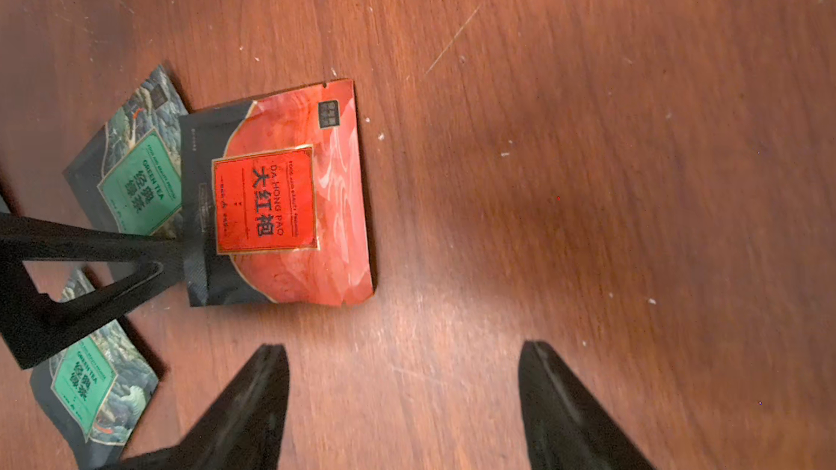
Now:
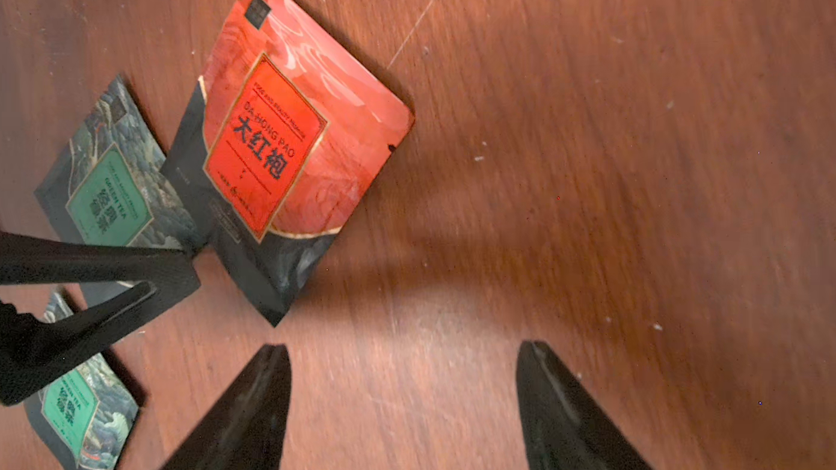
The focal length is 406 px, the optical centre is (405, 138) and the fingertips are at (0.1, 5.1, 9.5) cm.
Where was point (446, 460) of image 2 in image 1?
[461, 423]
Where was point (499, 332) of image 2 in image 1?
[515, 306]
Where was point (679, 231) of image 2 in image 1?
[672, 220]
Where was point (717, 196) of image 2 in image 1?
[704, 192]
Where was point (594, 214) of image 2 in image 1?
[602, 204]
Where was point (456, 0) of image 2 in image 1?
[491, 18]
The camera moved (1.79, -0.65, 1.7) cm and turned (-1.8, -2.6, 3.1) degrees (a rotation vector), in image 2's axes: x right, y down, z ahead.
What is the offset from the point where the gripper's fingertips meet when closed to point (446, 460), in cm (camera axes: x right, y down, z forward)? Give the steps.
Match in image 1: (461, 423)
Lens distortion: small
Corrected for the turn = (461, 423) rotated by (1.8, 2.6, -3.1) degrees = (493, 403)
Disparity in y = 403 - 460 = -57 px
Pixels from centre = 403 - 138 = 265 px
Depth = (focal length * move down - pixels from centre * move ahead) / disparity = (406 * (-0.65) - 265 * 1.7) / (-57) = (-263.9 - 450.5) / (-57) = -714.4 / (-57) = 12.5 cm
Right of the camera ≈ 1.3 cm
Down from the camera ≈ 9.3 cm
Offset = (right, down, depth) - fingertips = (1.3, 9.3, 12.5) - (0.1, 5.1, 9.5) = (1.2, 4.2, 3.0) cm
If I closed now, would that point be between the fingertips? no
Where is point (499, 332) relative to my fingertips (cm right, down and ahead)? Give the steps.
Match in image 1: (515, 306)
Lens distortion: small
Corrected for the turn = (515, 306) rotated by (1.8, 2.6, -3.1) degrees = (542, 287)
Disparity in y = 287 - 332 = -45 px
Pixels from centre = 287 - 138 = 149 px
Depth = (focal length * move down - pixels from centre * move ahead) / disparity = (406 * (-0.65) - 149 * 1.7) / (-45) = (-263.9 - 253.3) / (-45) = -517.2 / (-45) = 11.5 cm
Right of the camera ≈ 2.7 cm
Down from the camera ≈ 5.1 cm
Offset = (right, down, depth) - fingertips = (2.7, 5.1, 11.5) - (0.1, 5.1, 9.5) = (2.6, 0.0, 2.0) cm
If I closed now, would that point be between the fingertips? no
